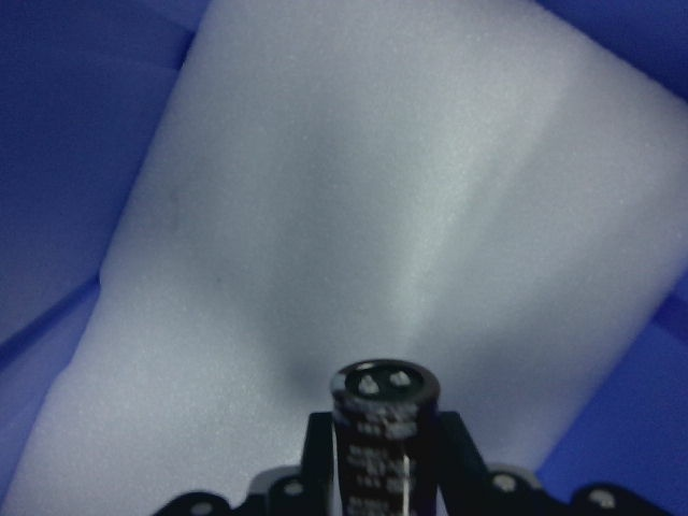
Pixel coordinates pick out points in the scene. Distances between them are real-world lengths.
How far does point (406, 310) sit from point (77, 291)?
0.403 feet

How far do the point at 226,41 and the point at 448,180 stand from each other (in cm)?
9.2

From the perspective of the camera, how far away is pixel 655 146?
18.4 centimetres

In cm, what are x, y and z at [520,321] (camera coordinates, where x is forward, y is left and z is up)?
(20.4, -7.0, -2.8)

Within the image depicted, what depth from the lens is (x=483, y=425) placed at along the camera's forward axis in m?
0.218

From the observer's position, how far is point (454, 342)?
20.6cm

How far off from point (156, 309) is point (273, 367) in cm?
5.2

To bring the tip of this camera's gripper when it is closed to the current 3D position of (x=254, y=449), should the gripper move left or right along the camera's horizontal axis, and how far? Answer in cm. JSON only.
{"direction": "left", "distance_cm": 5.3}

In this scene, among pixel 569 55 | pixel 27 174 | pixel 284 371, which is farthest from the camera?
pixel 284 371

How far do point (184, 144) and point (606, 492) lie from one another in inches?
6.38

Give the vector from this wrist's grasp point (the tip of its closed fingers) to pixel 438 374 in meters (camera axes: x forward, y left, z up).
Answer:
(0.050, -0.026, 0.009)

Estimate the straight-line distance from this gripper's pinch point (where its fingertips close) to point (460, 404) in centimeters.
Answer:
6.6

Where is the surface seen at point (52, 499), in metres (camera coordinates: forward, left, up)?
(0.221, 0.134, -0.110)

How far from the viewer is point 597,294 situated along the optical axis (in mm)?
202

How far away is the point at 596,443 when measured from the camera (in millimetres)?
202

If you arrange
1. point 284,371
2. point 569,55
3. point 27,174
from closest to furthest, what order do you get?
1. point 27,174
2. point 569,55
3. point 284,371

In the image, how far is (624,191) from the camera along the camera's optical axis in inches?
7.45

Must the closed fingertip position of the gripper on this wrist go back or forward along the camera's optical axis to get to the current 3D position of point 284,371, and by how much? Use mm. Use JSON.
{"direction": "forward", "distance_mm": 46}

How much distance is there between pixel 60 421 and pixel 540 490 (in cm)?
19.4

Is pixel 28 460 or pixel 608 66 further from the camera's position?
pixel 28 460

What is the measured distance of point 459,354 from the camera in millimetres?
207

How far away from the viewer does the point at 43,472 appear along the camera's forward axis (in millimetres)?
217

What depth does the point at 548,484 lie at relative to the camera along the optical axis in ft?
0.705

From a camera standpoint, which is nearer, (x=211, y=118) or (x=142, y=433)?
(x=211, y=118)

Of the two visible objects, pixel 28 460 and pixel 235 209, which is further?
pixel 28 460

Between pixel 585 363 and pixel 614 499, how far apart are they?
118 millimetres

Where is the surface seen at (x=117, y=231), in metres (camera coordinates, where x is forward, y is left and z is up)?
(0.186, 0.087, 0.009)
